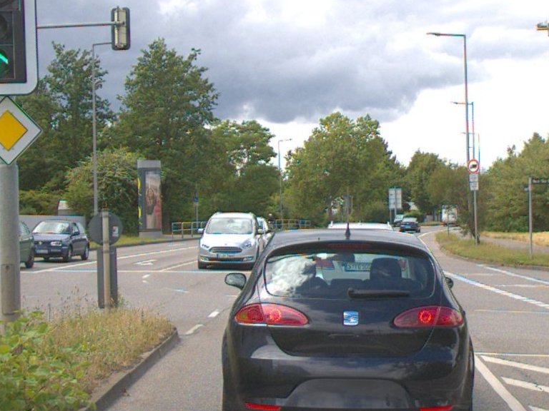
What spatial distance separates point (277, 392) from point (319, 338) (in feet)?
1.33

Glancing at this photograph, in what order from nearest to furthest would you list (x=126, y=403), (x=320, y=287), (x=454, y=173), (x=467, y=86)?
(x=320, y=287)
(x=126, y=403)
(x=454, y=173)
(x=467, y=86)

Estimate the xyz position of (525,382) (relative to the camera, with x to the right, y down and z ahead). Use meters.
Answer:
(2.44, 1.64, 11.12)

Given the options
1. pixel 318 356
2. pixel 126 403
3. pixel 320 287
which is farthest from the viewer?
pixel 126 403

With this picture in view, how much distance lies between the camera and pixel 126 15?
27.6 metres

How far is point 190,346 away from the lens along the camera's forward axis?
552 inches

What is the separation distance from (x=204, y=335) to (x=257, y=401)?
8365 millimetres

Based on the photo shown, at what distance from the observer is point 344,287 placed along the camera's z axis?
7825 millimetres

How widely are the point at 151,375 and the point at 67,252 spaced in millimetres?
29243

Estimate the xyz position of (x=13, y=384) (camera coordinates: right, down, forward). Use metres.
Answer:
(-1.51, 0.99, 6.76)

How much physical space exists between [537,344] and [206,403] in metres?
6.24

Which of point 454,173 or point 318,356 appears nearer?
point 318,356

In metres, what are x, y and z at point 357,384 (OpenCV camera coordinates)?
(0.52, 1.07, 7.16)

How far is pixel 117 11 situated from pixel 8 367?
835 inches

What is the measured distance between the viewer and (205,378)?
1123 cm

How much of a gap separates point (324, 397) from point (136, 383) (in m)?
3.85

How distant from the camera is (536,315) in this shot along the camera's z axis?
63.1 ft

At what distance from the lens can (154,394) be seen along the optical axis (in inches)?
401

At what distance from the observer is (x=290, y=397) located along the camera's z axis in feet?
23.5

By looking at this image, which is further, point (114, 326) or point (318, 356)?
point (114, 326)

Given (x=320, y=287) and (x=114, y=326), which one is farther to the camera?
(x=114, y=326)

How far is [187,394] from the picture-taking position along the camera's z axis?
402 inches

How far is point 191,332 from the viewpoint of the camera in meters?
16.0
